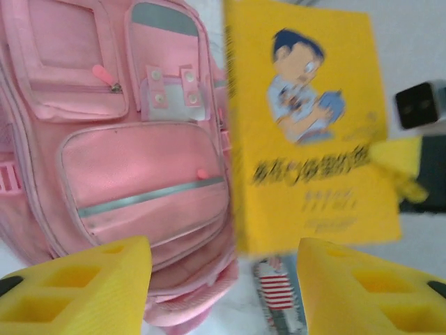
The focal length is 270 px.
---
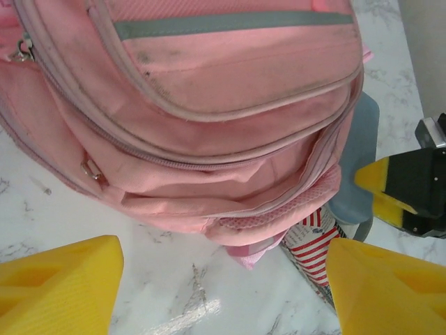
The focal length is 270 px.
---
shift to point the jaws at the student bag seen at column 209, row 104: 0.010 m left / 0.027 m up.
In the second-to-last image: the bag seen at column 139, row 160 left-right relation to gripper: Left.
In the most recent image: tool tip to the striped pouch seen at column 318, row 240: 0.205 m.
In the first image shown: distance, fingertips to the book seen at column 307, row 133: 0.149 m.
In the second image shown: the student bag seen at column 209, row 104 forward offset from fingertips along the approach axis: 0.082 m.
